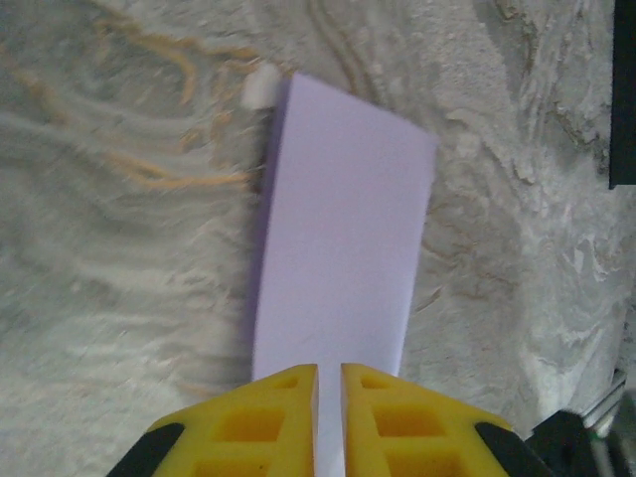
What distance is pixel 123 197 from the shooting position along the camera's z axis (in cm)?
11.7

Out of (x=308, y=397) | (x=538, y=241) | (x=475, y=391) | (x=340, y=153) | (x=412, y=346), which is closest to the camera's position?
(x=308, y=397)

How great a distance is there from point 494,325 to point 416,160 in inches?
6.25

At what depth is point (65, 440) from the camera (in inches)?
4.66

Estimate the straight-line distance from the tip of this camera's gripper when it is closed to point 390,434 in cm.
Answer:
2.3

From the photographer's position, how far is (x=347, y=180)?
167 mm

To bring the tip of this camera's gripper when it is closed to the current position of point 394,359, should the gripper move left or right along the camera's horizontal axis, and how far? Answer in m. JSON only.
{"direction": "right", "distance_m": 0.037}

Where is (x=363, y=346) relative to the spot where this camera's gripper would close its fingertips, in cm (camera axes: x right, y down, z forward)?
(1.8, 1.7, 9.7)

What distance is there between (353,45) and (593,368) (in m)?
0.516

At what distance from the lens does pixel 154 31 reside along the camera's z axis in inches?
4.48

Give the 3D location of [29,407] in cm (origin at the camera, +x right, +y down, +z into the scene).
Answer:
(-8.4, 4.9, 11.1)

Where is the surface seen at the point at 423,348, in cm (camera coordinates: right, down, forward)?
(6.0, 6.5, 23.3)

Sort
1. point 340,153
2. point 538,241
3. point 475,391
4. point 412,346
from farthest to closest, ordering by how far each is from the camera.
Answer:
point 538,241 → point 475,391 → point 412,346 → point 340,153

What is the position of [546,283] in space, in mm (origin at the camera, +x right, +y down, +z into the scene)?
(193, 39, 335)

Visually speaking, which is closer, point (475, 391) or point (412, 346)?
point (412, 346)

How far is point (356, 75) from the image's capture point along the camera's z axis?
0.538ft

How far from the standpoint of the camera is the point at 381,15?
167 millimetres

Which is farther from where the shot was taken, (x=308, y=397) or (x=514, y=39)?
(x=514, y=39)

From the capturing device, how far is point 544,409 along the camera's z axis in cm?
39.0

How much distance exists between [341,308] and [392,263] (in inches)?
1.48

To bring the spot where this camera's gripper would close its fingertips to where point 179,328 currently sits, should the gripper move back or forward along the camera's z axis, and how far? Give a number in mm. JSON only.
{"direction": "forward", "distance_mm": 42}

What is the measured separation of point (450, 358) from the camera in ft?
0.838

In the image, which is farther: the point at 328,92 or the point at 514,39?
the point at 514,39

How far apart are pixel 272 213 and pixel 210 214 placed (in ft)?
0.081

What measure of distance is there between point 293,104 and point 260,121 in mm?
15

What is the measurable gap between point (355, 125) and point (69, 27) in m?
0.103

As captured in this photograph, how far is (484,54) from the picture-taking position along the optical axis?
0.218m
